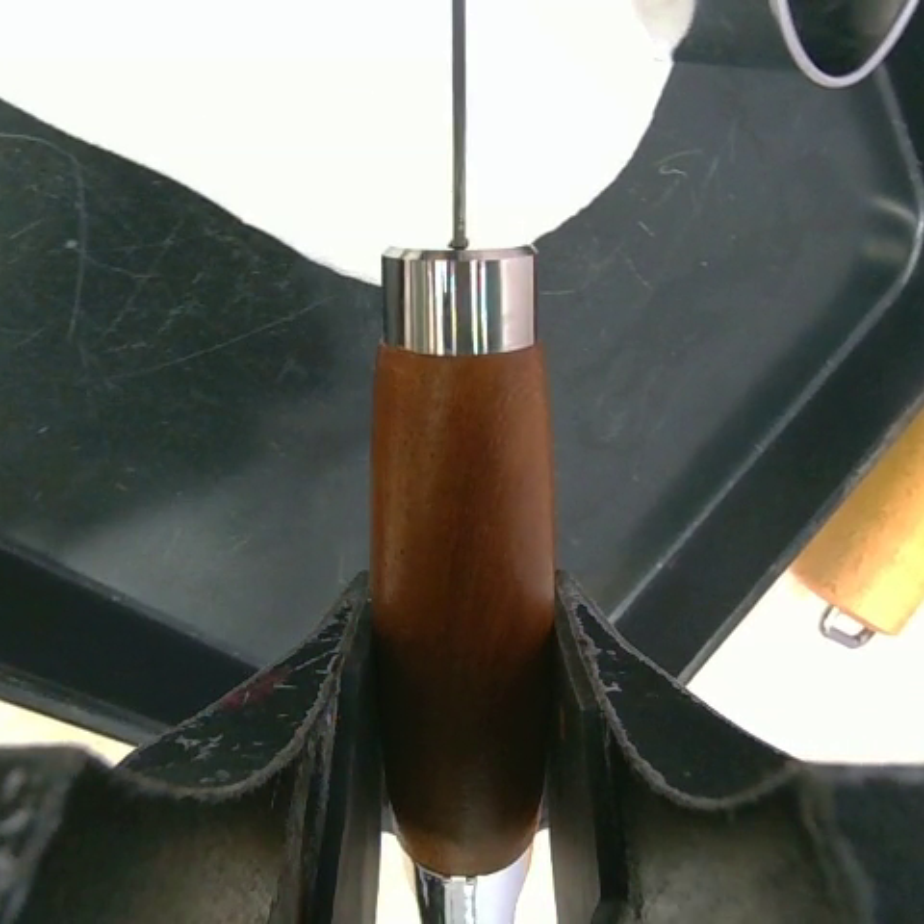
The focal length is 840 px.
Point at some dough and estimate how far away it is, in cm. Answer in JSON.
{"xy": [268, 97], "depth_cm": 13.6}
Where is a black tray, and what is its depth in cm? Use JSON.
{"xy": [25, 457], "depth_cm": 14.8}
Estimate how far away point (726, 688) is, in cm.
30.2
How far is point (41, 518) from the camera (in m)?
0.154
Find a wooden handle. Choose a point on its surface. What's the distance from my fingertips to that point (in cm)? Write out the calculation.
Where the fingertips would meet: at (471, 583), depth ≈ 14.9 cm
Wooden handle: at (461, 553), depth ≈ 10.9 cm
Forward = object depth − fingertip depth = 10.9 − 14.9 = -4.0 cm
Right of the fingertips ≈ 0.0 cm
Down from the fingertips ≈ -0.9 cm
Distance = √(forward² + right² + down²) = √((-4.0)² + 0.0² + (-0.9)²) = 4.1 cm
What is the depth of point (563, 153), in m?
0.164
